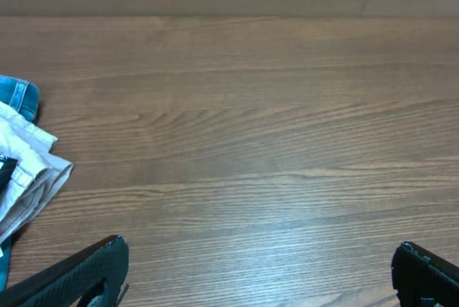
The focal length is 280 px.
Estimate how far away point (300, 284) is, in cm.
32.3
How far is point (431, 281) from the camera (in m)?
0.07
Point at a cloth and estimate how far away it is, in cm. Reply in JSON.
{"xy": [15, 91], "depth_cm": 36.8}
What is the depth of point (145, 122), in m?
0.42
